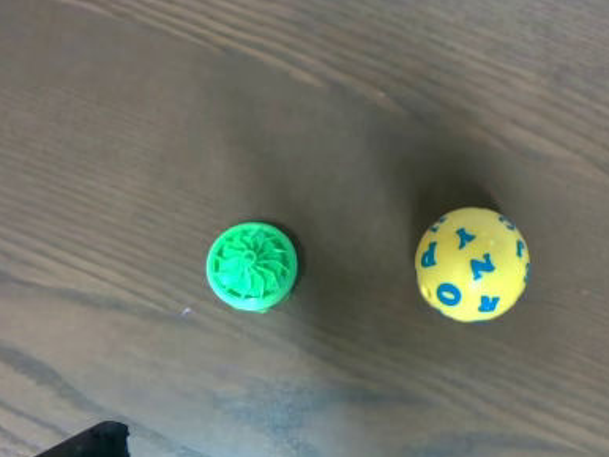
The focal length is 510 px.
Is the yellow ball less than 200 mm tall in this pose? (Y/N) Y.
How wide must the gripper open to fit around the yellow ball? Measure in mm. Measured across, the yellow ball comes to 61 mm.
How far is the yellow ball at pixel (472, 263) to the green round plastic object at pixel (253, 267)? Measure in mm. The Euclidean distance from the yellow ball at pixel (472, 263) to the green round plastic object at pixel (253, 267) measures 122 mm.
